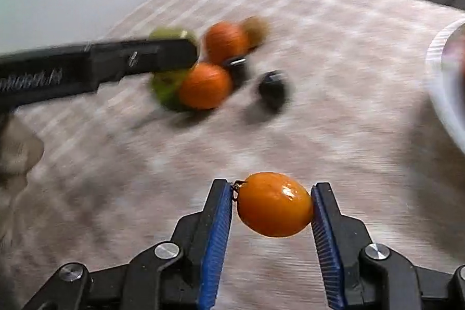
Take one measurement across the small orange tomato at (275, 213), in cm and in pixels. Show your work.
Real size: about 2.4 cm
Endpoints: (275, 172), (275, 236)
Size in the image = 236 - 172 = 64 px
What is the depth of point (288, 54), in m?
0.270
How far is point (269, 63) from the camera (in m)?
0.267
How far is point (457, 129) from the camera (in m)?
0.149
